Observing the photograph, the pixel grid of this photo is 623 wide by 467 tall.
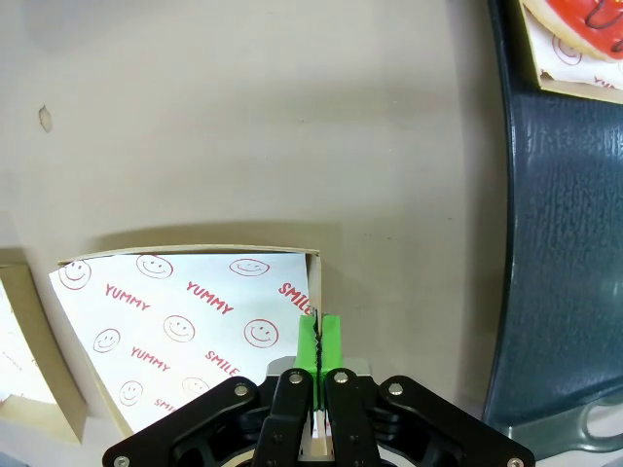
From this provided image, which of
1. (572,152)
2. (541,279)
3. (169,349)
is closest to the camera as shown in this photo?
(572,152)

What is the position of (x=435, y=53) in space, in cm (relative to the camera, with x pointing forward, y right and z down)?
(13.2, 5.4, -8.2)

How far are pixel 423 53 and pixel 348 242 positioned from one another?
3.64 inches

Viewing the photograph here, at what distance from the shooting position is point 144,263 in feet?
0.50

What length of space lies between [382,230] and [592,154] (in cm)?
11.7

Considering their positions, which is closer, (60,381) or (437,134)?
(437,134)

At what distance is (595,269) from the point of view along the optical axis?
151mm

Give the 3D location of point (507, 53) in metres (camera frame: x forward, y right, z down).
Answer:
(0.115, 0.080, -0.077)

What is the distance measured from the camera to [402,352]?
17.8 centimetres

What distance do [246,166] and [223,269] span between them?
4.7 centimetres

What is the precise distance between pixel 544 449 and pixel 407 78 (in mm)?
245

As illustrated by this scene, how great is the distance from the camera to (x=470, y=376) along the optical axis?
18.1cm

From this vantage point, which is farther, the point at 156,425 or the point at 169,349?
the point at 169,349

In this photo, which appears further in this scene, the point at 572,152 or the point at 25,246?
the point at 25,246

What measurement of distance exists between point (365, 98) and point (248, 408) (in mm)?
126

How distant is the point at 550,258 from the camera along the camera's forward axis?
15.1 centimetres

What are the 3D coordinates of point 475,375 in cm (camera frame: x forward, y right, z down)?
(18.0, 9.5, 7.7)

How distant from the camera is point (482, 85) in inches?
5.31

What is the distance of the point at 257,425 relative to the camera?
95 millimetres

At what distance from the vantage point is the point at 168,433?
0.08 meters

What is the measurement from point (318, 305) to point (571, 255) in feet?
0.44

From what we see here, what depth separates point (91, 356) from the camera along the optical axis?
167 millimetres

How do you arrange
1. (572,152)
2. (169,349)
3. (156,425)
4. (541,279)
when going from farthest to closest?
(169,349) > (541,279) > (572,152) > (156,425)
